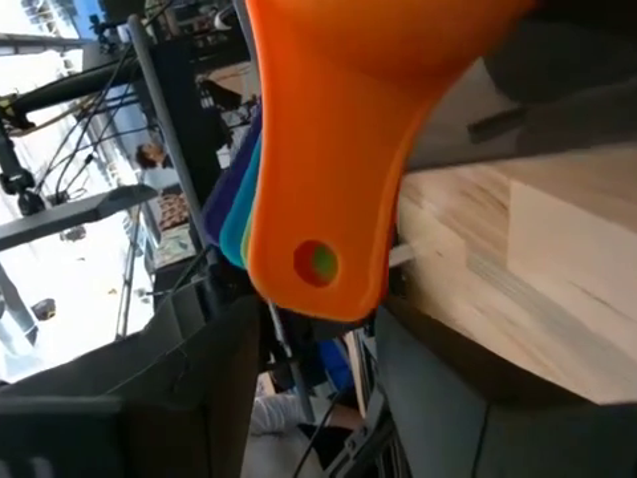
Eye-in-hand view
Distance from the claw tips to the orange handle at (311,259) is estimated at 2.4 centimeters.
